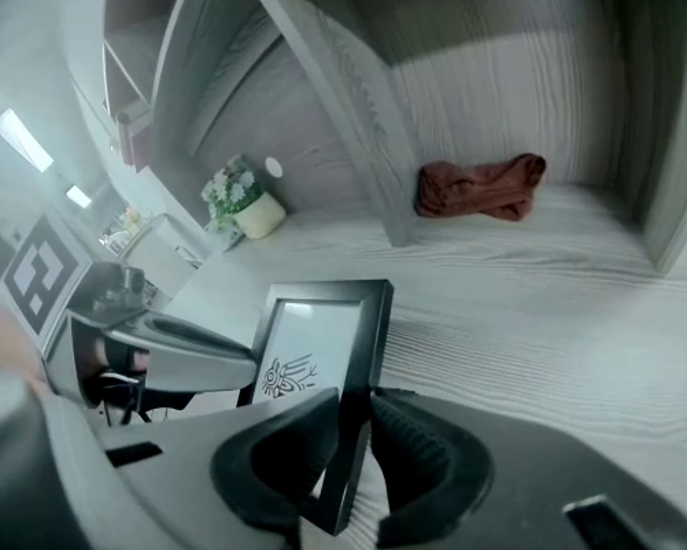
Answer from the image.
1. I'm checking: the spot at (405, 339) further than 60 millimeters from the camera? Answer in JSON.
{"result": true}
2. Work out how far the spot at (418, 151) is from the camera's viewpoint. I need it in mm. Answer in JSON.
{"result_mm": 233}
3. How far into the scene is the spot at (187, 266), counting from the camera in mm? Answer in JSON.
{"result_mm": 1388}
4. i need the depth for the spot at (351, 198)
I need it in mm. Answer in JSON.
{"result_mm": 369}
